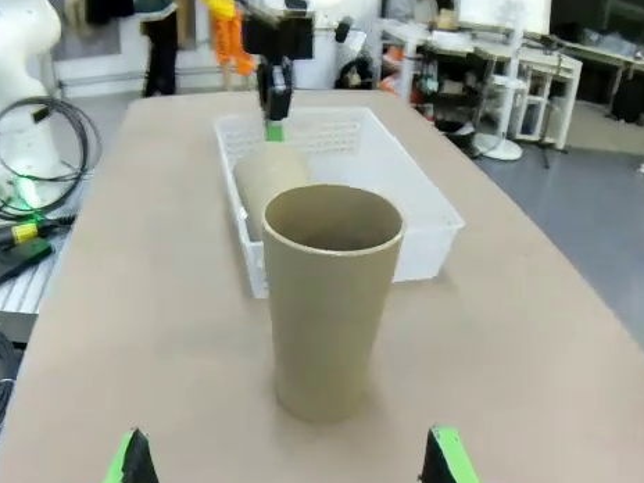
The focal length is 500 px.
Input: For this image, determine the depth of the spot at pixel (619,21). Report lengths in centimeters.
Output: 434.3 centimeters
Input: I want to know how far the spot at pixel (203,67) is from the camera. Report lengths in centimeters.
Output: 401.9 centimeters
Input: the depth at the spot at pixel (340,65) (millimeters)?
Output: 4019 millimeters
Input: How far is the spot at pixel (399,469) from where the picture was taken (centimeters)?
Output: 32.2 centimeters
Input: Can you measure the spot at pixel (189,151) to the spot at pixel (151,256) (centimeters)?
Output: 29.5 centimeters
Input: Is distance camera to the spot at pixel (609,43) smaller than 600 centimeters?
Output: yep
